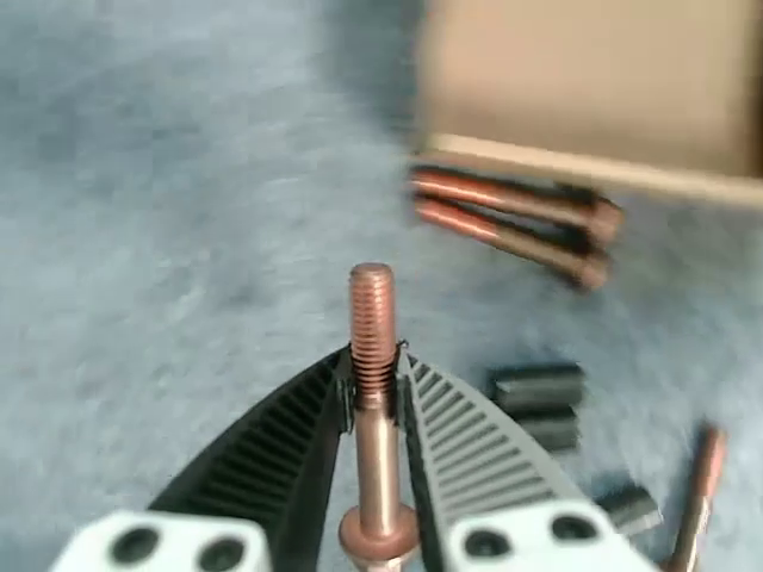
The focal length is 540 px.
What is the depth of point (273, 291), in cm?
20.6
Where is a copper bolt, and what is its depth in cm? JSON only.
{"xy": [587, 268], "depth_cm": 20.1}
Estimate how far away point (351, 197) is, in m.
0.204
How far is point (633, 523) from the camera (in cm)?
23.2
